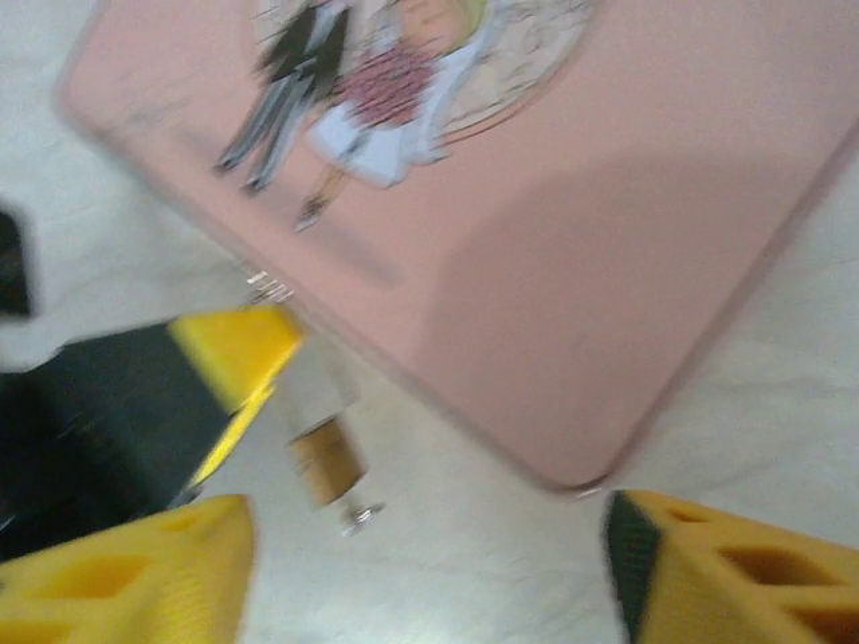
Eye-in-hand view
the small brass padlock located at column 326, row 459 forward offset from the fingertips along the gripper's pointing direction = 82 millimeters
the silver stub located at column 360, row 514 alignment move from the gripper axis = Left by 30 millimeters / down by 105 millimeters
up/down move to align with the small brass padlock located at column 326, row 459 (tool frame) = Down by 56 millimeters
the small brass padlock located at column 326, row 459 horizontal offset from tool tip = Left by 37 millimeters
